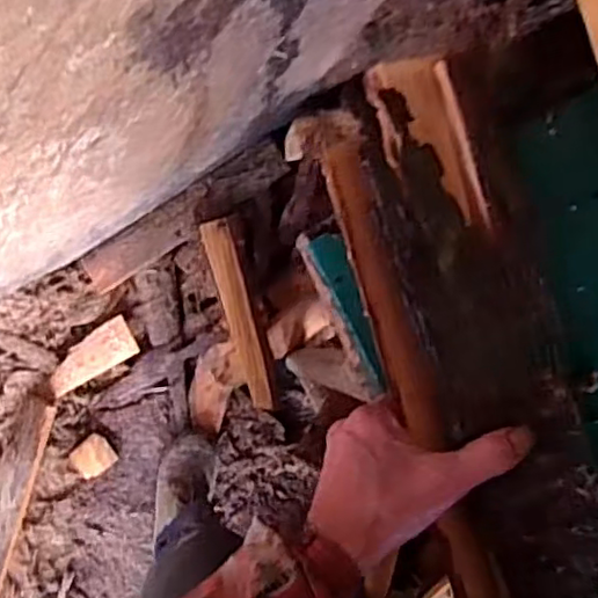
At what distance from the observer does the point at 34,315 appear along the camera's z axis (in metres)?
1.208

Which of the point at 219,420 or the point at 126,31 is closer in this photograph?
the point at 126,31

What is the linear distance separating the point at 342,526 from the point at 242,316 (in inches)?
31.45

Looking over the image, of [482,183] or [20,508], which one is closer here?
[482,183]

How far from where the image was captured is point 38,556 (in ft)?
4.047

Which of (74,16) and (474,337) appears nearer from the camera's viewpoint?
(474,337)

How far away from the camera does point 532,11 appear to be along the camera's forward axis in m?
0.543

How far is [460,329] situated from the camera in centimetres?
45.3

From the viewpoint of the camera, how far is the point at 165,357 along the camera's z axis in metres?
1.286

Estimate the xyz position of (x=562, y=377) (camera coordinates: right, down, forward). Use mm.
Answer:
(164, 54, 489)

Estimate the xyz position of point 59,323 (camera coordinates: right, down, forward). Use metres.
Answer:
(-0.435, 0.044, 1.236)

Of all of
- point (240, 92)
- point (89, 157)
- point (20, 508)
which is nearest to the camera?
point (89, 157)

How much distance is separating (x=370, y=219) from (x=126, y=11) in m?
0.296

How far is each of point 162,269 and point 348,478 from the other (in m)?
0.897

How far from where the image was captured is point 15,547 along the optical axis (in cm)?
121.8

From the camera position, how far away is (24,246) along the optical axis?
3.252 ft

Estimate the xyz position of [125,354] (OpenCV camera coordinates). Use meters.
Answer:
(-0.319, 0.101, 1.260)

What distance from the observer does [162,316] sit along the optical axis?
4.191ft

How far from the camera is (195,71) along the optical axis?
0.806 m

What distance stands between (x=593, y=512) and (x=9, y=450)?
1040 mm

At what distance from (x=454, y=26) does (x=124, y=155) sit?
45.9 cm

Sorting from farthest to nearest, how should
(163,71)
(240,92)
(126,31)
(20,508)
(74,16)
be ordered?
(20,508), (240,92), (163,71), (126,31), (74,16)

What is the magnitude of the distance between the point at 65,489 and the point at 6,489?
11.1cm
